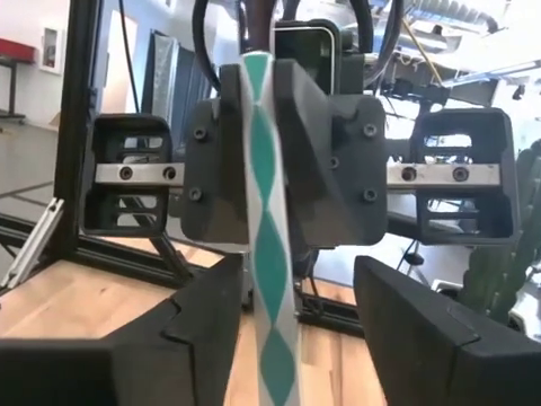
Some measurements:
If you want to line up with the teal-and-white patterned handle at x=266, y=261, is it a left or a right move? left
